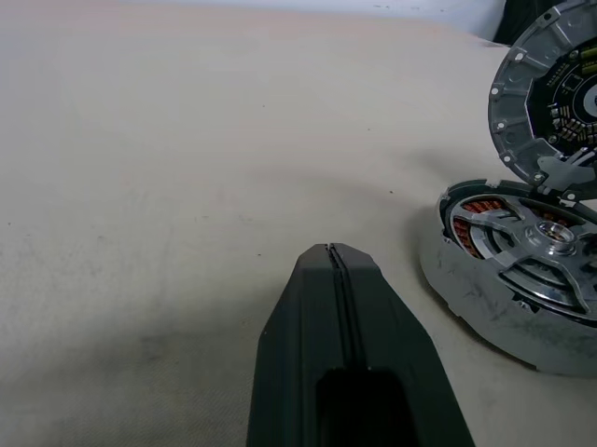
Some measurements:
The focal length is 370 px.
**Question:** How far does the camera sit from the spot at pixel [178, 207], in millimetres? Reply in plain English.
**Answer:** Along the camera's viewing axis, the spot at pixel [178, 207] is 174 millimetres out.

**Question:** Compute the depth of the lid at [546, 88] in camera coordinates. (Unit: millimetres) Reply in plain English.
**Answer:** From the viewpoint of this photo, the lid at [546, 88] is 151 millimetres away.

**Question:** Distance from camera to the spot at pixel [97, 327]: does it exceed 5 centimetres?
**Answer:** yes

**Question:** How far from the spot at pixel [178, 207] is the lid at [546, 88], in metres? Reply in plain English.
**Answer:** Taking depth into account, the lid at [546, 88] and the spot at pixel [178, 207] are 0.169 metres apart.

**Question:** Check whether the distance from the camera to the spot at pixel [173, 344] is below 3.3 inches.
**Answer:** no

